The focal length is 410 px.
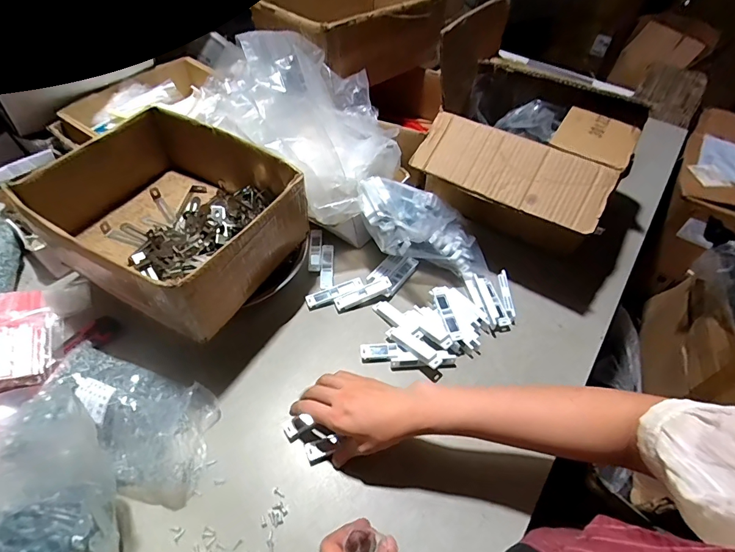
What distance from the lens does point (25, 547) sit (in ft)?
1.30

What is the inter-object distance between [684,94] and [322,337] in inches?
42.88

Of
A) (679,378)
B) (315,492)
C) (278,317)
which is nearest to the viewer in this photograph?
(315,492)

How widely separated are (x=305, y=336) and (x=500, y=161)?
0.40 m

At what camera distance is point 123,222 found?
0.64 meters

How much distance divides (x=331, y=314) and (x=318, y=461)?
219 millimetres

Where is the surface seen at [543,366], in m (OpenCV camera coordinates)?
(0.267, 0.137, 0.627)

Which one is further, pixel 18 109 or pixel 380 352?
pixel 18 109

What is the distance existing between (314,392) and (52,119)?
69.7 centimetres

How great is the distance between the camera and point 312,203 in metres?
0.62

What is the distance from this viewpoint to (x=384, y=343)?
61.4 cm

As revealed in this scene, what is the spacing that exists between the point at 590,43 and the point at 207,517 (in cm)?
231.4

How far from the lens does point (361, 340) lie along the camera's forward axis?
2.050ft

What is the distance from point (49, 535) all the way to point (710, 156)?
1445 millimetres

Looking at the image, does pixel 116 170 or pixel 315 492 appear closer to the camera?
pixel 315 492

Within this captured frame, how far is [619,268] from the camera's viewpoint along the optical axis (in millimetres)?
723

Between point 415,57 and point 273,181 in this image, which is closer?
point 273,181

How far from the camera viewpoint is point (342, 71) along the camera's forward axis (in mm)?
743

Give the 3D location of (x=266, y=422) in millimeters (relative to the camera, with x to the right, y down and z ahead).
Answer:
(-133, 193, 541)

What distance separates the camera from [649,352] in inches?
39.28

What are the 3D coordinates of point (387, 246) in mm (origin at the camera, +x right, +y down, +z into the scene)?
(31, -45, 640)

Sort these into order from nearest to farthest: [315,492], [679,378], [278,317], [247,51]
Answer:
[315,492]
[247,51]
[278,317]
[679,378]

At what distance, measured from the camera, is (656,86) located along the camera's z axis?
41.35 inches
